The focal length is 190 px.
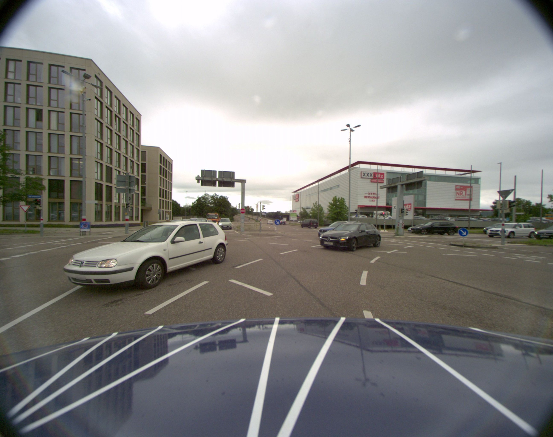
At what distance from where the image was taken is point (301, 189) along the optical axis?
63074 millimetres

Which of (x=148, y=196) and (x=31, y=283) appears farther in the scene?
(x=148, y=196)

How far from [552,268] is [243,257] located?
11.9m

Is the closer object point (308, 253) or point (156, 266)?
point (156, 266)

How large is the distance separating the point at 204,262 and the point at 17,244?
15.8 metres

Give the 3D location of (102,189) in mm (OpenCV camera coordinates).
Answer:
(-30536, -5450, 33770)

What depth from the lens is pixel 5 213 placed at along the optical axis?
28.9 metres

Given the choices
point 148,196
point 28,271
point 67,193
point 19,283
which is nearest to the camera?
point 19,283

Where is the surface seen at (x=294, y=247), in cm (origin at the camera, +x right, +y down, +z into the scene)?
(102, 157, 1138)

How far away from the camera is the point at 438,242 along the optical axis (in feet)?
53.2

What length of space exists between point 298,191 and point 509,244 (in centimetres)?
5083

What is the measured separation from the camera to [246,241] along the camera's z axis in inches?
540

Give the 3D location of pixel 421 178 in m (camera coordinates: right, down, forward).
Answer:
(14.00, -4.09, 18.85)

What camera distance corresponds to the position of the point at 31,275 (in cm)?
567

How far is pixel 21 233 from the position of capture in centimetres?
1980

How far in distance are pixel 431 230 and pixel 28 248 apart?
3531 cm

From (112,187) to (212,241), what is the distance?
42270 millimetres

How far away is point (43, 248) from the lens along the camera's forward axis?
34.9 ft

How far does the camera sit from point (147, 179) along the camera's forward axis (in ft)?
192

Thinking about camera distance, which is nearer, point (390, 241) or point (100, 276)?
point (100, 276)

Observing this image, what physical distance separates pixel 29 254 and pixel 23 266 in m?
3.37

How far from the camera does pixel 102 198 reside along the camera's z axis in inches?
1331

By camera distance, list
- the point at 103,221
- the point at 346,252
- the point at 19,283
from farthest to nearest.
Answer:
the point at 103,221, the point at 346,252, the point at 19,283
